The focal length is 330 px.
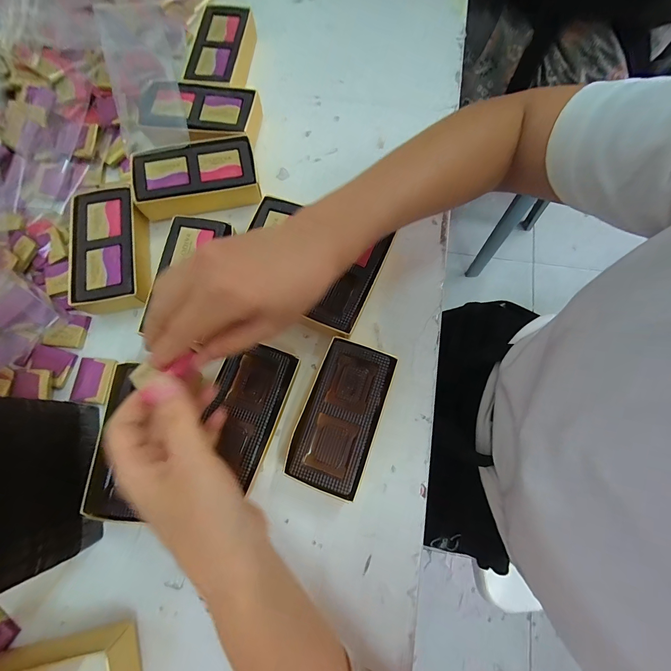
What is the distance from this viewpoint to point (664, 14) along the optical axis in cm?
46.0

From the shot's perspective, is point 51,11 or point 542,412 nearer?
point 542,412

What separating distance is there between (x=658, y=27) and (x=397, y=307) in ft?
1.997

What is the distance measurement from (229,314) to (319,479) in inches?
5.77

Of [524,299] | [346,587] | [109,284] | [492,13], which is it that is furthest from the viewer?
[524,299]

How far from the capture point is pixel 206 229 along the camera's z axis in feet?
0.960

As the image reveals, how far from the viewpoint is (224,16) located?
374 millimetres

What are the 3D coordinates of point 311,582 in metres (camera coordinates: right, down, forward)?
(-0.018, 0.191, 0.255)

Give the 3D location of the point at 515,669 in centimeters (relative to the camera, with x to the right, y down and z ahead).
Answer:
(44.9, 83.6, 82.0)

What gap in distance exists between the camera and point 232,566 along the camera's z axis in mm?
154

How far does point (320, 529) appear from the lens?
0.265 meters

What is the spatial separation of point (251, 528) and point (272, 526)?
0.103 m

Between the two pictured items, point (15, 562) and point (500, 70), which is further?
point (500, 70)

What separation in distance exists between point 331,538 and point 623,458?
0.211 metres

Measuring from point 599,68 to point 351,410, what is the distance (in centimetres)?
66.6

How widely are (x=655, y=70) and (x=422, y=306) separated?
25.45 inches

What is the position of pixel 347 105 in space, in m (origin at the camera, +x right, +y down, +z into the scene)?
(0.014, -0.262, 0.373)

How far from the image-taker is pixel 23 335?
30.4 cm

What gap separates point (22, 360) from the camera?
0.300 metres

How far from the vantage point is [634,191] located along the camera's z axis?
0.208m

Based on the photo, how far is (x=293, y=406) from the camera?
29.0cm

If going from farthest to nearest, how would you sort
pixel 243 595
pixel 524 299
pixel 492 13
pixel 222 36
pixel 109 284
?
pixel 524 299 → pixel 492 13 → pixel 222 36 → pixel 109 284 → pixel 243 595
